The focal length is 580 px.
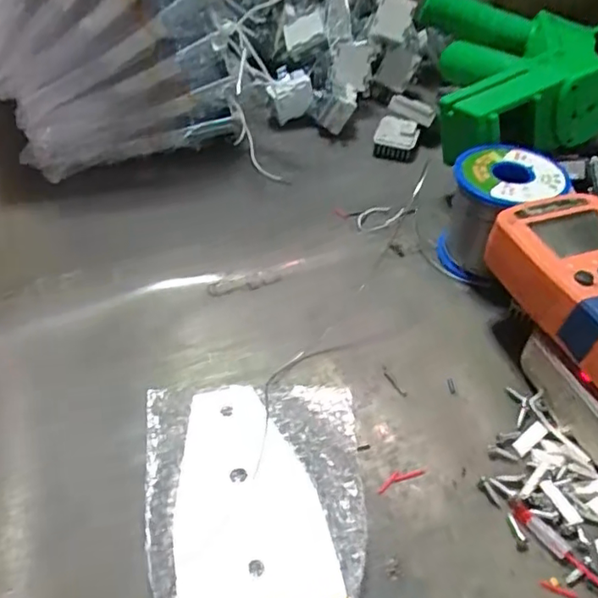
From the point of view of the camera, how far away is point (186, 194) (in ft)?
1.401

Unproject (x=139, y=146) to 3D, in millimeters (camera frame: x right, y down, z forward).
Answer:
(-121, -116, 445)

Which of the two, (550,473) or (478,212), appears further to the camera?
(478,212)

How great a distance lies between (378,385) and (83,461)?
0.152 meters

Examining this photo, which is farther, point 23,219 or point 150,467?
point 23,219

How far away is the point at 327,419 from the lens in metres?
0.284

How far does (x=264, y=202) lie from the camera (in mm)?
429

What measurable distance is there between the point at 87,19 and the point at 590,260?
35.1 centimetres

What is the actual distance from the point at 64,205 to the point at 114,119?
0.073 meters

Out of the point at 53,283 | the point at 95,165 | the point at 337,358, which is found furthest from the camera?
the point at 95,165

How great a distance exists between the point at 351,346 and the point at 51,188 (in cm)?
25.4

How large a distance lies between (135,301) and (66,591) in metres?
0.154

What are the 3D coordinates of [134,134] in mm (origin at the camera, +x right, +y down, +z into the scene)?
(-123, -123, 436)

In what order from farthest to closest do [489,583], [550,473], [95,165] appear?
[95,165], [550,473], [489,583]

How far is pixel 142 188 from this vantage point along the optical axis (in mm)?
436

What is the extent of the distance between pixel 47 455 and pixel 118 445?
3.2 centimetres

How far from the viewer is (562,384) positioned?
285mm

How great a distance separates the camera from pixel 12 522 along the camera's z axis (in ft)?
0.841

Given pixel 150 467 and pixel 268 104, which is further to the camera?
pixel 268 104

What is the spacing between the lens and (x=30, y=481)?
0.884ft

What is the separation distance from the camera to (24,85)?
1.382 ft

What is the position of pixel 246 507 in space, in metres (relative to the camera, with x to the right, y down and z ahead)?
(-0.021, 0.086, 0.240)

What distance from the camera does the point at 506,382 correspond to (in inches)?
12.30
